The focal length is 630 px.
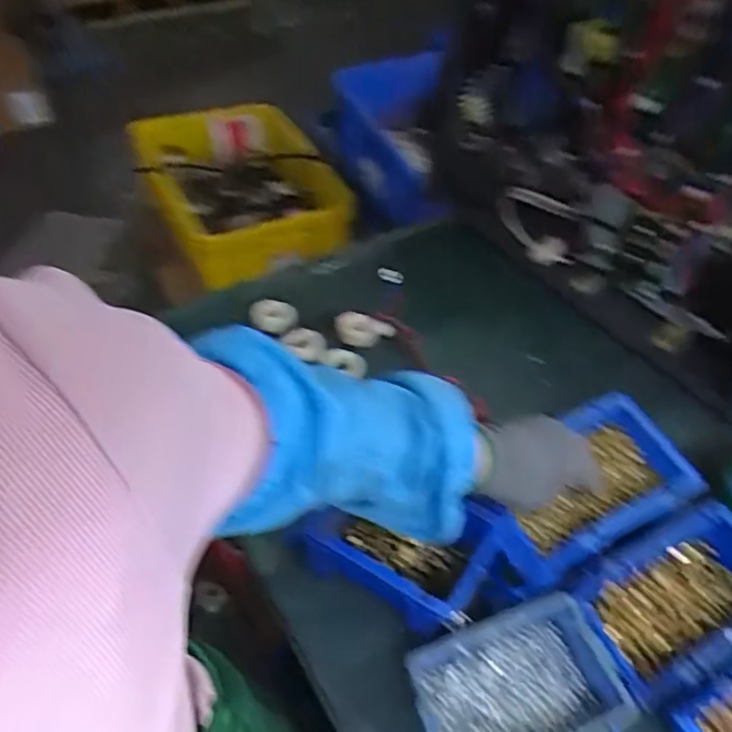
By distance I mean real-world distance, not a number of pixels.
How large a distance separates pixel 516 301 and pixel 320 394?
0.50 m

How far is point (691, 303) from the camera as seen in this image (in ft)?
2.34

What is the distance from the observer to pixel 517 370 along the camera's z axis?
0.75 m

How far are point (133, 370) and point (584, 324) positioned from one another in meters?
0.63

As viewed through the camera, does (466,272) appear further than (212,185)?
No

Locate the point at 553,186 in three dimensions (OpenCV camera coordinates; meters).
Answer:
(0.262, -0.247, 0.880)

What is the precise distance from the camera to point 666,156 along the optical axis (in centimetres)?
67.6

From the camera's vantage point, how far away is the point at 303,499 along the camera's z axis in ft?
1.27

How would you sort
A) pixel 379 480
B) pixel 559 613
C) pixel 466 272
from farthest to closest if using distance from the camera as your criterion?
pixel 466 272 > pixel 559 613 > pixel 379 480

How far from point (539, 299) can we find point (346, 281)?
250 mm

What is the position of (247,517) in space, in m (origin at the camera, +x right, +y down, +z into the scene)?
(-0.067, 0.088, 0.359)

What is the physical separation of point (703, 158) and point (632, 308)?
0.632 feet

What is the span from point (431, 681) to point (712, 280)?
20.34 inches

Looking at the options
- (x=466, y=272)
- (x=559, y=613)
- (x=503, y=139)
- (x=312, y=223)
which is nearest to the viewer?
(x=559, y=613)

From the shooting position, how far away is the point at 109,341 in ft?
0.70

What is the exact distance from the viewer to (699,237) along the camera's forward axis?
25.98 inches

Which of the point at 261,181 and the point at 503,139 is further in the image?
the point at 261,181

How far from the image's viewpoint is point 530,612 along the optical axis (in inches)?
19.22

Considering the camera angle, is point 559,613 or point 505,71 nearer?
point 559,613

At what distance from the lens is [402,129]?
1.77 metres

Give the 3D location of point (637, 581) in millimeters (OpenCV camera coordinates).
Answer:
(233, 185, 511)

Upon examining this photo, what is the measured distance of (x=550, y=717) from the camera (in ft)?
1.54

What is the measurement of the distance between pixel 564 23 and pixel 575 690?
2.348 feet
